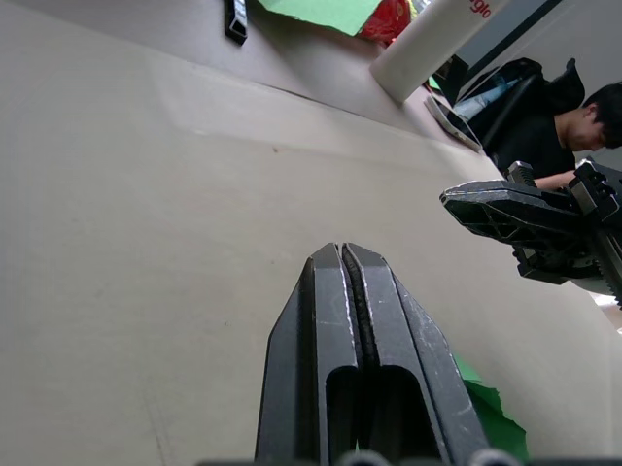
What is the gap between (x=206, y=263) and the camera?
0.15m

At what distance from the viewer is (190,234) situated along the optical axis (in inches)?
6.18

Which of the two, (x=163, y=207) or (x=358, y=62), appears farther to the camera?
(x=358, y=62)

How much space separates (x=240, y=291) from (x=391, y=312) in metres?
0.10

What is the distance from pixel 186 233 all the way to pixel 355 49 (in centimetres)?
39.2

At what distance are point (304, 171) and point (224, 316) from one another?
0.391 feet

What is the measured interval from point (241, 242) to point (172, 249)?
0.03 meters

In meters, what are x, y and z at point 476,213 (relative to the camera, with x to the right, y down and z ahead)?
(0.086, -0.010, 0.199)

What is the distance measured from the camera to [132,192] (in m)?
0.15

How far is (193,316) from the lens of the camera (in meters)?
0.14

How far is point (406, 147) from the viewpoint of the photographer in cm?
38.9

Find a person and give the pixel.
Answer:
(559, 135)

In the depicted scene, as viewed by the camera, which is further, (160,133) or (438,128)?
(438,128)

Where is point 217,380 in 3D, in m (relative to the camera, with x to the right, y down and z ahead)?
(-0.032, 0.051, 0.132)

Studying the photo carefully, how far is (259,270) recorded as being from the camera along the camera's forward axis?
17.1cm

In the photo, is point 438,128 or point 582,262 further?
point 438,128

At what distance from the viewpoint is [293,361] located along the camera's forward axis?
0.06m

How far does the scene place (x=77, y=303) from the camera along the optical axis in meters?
0.12
